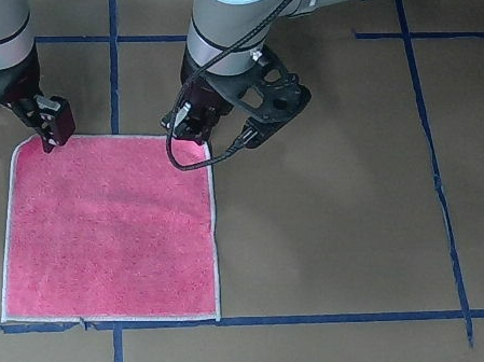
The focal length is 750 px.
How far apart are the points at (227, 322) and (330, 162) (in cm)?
24.8
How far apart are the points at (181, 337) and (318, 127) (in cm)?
33.2
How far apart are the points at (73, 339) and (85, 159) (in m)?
0.227
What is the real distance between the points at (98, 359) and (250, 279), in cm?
19.6
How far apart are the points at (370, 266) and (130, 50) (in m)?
0.416
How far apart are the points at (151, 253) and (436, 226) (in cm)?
34.2
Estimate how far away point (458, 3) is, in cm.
105.4
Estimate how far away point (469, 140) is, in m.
0.957
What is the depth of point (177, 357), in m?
0.819
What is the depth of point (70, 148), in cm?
91.5
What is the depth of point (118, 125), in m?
0.940
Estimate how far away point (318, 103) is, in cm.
96.6
